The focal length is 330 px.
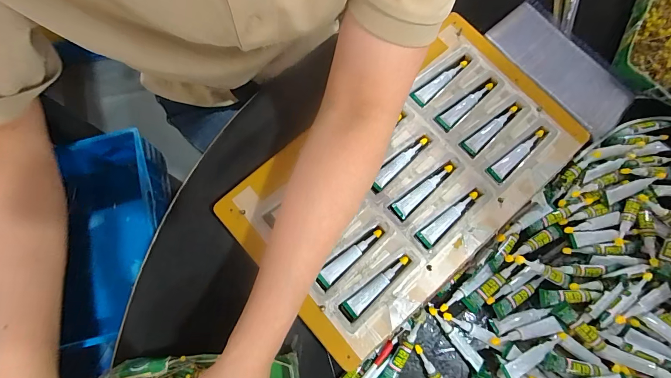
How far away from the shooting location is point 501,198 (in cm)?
36.9

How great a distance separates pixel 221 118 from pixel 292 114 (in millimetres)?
142

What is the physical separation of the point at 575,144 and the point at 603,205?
8.2 cm

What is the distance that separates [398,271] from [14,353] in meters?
0.309

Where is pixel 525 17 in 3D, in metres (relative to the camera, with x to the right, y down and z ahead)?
(0.249, -0.225, 0.437)

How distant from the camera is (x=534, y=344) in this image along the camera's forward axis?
1.185 feet

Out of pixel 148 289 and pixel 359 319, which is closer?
pixel 359 319

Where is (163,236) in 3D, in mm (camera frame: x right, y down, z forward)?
(-212, 59, 400)

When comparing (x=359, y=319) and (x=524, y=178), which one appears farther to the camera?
(x=524, y=178)

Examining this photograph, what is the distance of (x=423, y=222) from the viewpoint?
1.192 ft

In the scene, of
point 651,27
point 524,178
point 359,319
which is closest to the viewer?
point 359,319

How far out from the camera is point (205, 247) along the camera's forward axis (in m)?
0.396

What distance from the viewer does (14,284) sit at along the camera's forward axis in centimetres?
21.4

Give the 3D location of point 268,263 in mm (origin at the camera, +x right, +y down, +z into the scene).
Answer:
(-52, 58, 251)

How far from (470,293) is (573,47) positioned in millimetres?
341

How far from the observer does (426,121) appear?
38.9 centimetres

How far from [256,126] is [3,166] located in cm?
24.5

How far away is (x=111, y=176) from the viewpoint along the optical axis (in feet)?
2.337

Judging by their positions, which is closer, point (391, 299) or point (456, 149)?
point (391, 299)

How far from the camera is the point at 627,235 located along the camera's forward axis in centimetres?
39.2

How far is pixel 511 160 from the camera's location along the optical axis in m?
0.384

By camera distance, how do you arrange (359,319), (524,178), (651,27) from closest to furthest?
(359,319) < (524,178) < (651,27)

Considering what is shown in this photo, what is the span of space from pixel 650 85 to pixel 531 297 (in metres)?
0.309
